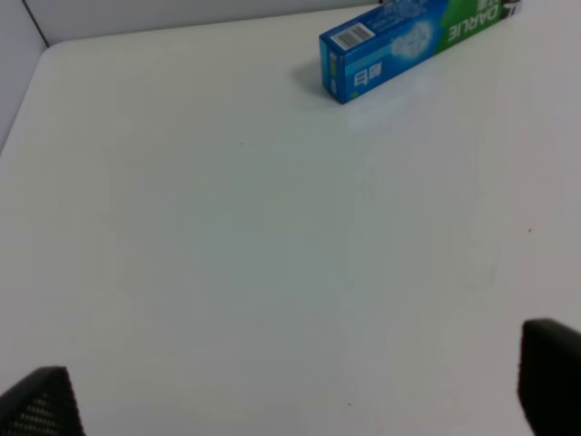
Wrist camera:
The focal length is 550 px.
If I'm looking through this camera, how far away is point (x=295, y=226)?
Approximately 47.1 cm.
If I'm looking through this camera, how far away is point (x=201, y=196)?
Approximately 50.1 cm.
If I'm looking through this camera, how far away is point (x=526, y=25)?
Approximately 63.0 cm.
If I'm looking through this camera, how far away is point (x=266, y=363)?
Approximately 39.3 cm.
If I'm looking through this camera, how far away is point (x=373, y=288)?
Approximately 42.6 cm.
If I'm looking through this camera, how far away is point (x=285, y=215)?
Approximately 47.9 cm.
